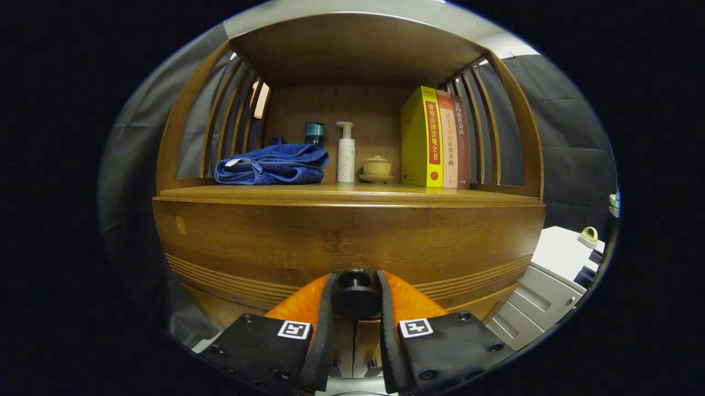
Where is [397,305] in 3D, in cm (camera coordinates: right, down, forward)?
(2.4, 7.2, 8.6)

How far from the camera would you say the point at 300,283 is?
14.0cm

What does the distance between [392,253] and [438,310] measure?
7.3cm

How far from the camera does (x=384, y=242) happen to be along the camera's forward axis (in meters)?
0.14

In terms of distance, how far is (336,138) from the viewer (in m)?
0.65

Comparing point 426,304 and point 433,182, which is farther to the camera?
point 433,182

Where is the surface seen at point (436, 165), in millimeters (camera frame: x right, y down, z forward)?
(228, -118, 469)

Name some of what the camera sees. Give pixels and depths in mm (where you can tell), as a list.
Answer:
- small lidded bowl (377, 168): 596 mm
- folded blue towel (272, 165)
- dark teal cup (314, 133): 594 mm
- countertop (352, 192)
- white pump bottle (346, 154)

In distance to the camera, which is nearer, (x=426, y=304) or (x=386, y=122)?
(x=426, y=304)

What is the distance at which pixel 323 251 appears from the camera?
0.14 m

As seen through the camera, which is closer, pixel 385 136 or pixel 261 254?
pixel 261 254

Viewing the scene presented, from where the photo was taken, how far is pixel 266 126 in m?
0.60

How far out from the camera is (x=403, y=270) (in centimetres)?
14.5

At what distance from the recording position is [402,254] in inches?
5.63

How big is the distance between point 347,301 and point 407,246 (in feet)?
0.24

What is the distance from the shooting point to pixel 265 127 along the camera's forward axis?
583mm

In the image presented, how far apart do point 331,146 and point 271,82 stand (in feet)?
1.41

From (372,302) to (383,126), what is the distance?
0.71m
